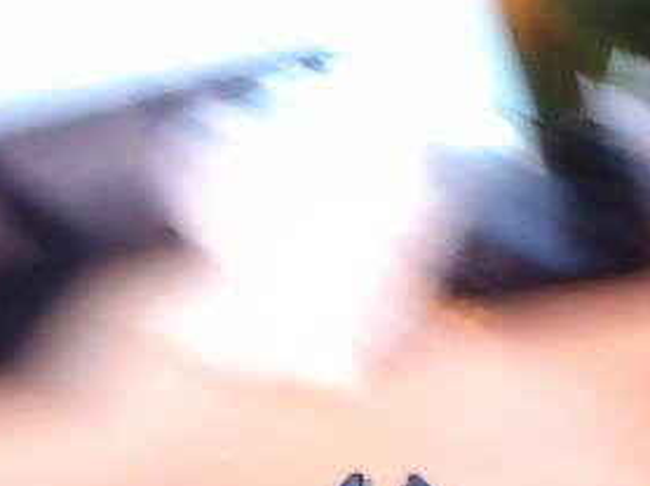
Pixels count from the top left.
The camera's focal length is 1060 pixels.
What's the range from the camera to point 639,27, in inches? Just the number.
16.7
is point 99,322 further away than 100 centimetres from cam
No.
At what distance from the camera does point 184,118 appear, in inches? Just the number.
18.5
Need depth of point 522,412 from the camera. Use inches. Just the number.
15.6
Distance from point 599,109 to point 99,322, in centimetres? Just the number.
28.8
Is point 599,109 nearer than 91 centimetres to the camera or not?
Yes.
